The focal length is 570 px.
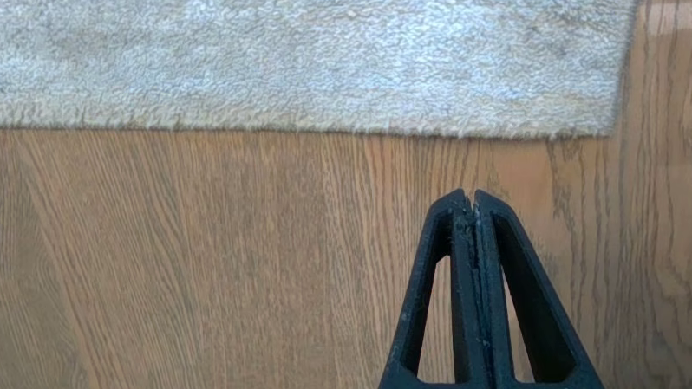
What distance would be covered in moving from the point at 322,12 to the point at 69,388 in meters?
0.469

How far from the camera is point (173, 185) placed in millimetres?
509

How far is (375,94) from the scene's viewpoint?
436mm

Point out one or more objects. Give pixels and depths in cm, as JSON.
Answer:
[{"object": "floor", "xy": [168, 267], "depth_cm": 53.9}]

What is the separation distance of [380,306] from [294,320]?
0.085 meters

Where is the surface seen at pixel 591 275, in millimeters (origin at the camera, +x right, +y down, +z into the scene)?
(220, 73, 474)

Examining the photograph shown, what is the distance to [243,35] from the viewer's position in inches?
17.55

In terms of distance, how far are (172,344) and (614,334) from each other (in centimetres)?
43.0

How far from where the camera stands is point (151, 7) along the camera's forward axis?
1.478 feet

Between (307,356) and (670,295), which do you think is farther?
(307,356)

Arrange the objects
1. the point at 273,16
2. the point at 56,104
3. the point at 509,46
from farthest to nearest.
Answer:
the point at 56,104 → the point at 273,16 → the point at 509,46

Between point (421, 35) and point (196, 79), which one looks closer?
point (421, 35)

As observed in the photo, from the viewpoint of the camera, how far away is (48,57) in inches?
18.81

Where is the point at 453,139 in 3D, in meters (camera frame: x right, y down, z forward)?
(0.088, -0.044, 0.456)

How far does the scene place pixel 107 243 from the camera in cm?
54.1

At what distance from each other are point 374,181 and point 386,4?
0.140 meters

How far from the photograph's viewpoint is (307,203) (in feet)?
1.620

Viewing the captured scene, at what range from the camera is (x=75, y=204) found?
0.532 m
